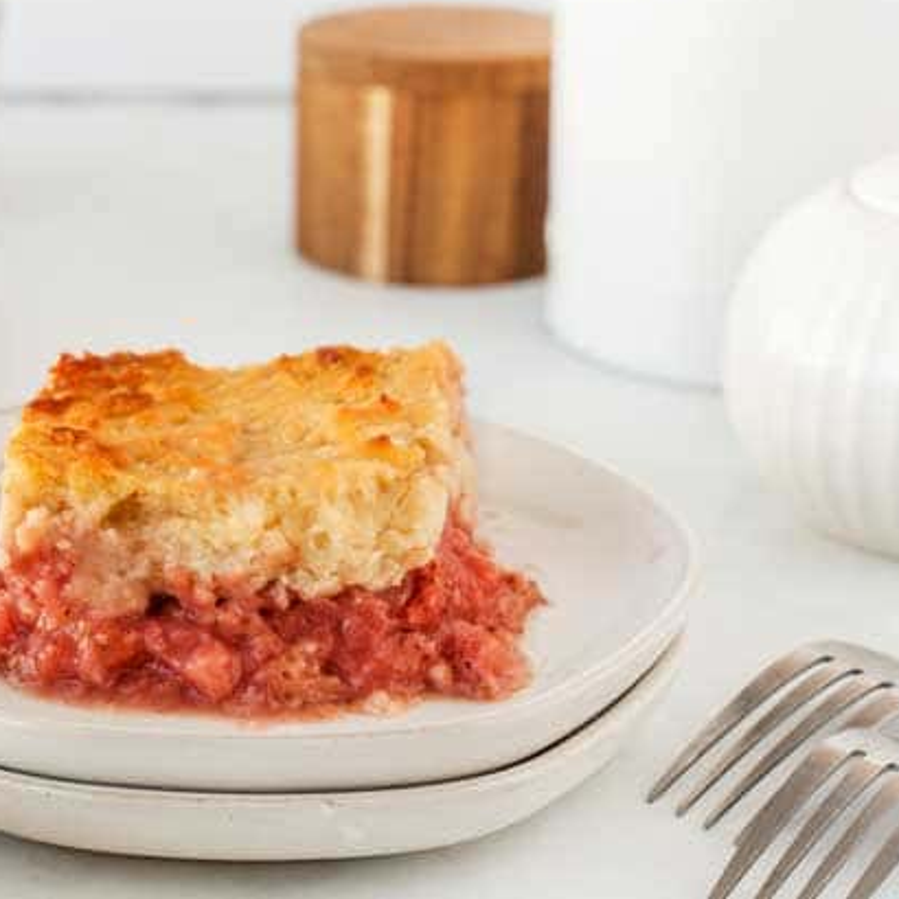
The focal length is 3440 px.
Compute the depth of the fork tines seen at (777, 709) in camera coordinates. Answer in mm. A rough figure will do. 637 mm
